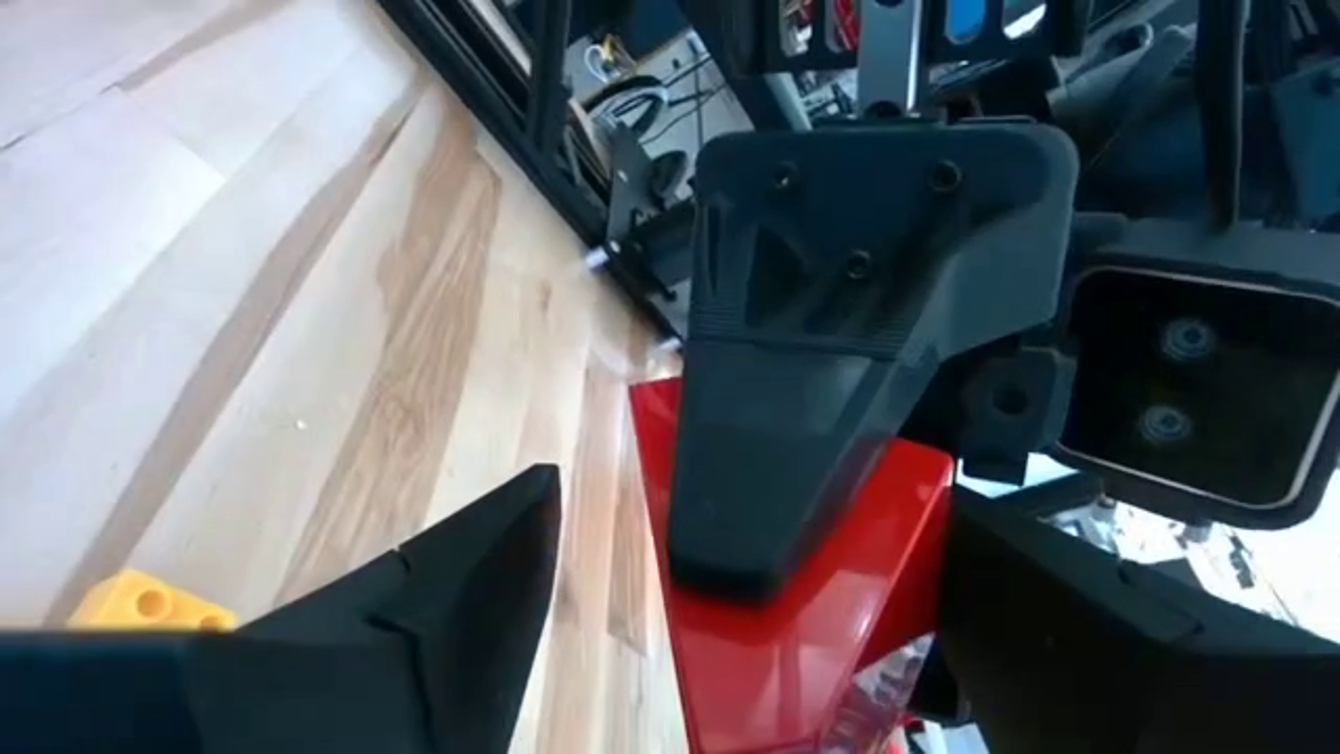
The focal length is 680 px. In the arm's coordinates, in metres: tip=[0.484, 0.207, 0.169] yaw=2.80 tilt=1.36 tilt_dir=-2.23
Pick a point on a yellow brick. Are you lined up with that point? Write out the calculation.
Yellow brick: at (132, 600)
Where the gripper would land, going straight down: (139, 733)
Error right in the picture: about -0.026 m
Error up in the picture: about 0.019 m
Picture right, in the arm's axes = (cos(yaw), sin(yaw)) = (cos(2.80), sin(2.80)) = (-0.942, 0.335)
Picture up, in the arm's axes = (-sin(yaw), cos(yaw)) = (-0.335, -0.942)
Move = error right * picture right + error up * picture up = -0.026 * (-0.942, 0.335) + 0.019 * (-0.335, -0.942) = (0.018, -0.027) m
Goal = tip + move = (0.484, 0.207) + (0.018, -0.027) = (0.502, 0.180) m
Length of the move = sqrt(0.018^2 + (-0.027)^2) = 0.032 m
Lined up (within 0.02 m)? 0.032 >= 0.02, so no
